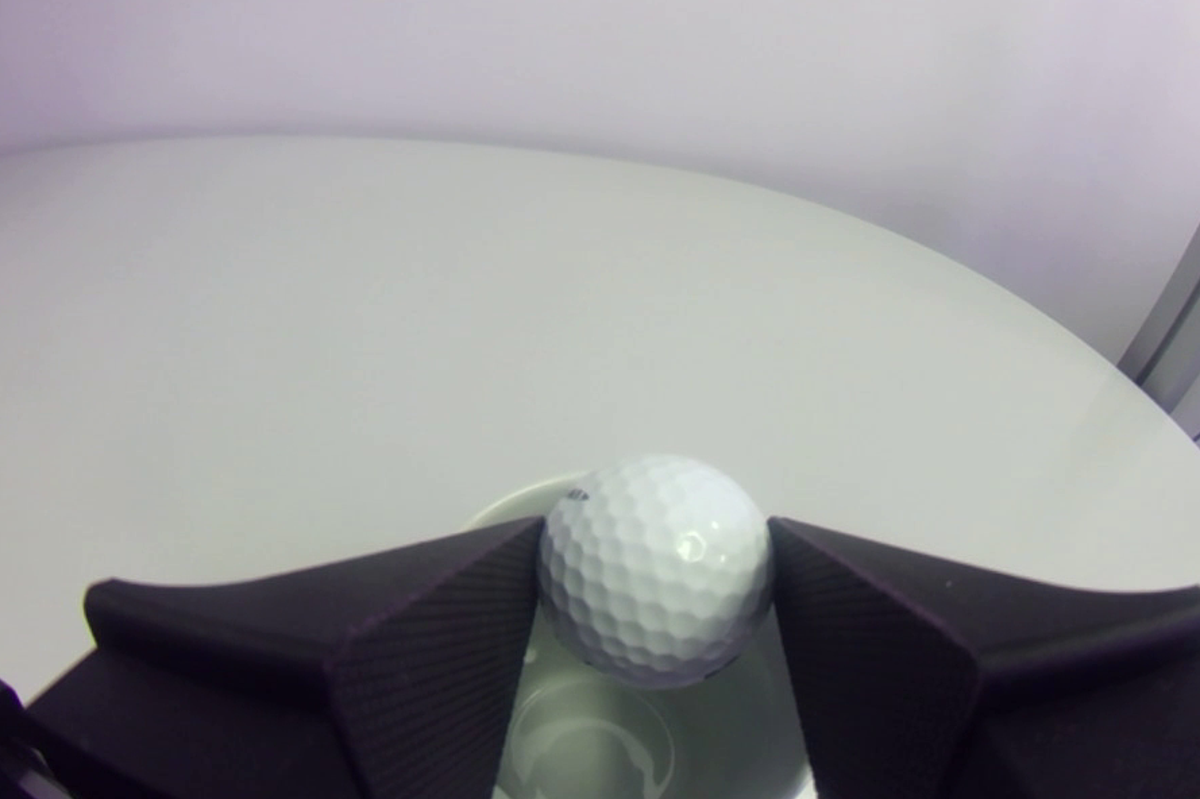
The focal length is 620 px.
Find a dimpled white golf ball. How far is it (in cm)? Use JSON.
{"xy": [653, 559], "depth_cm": 11.6}
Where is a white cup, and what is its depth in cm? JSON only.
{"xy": [648, 775], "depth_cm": 15.9}
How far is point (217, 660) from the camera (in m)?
0.045
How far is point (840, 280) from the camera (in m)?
0.427
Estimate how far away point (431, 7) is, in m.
0.438
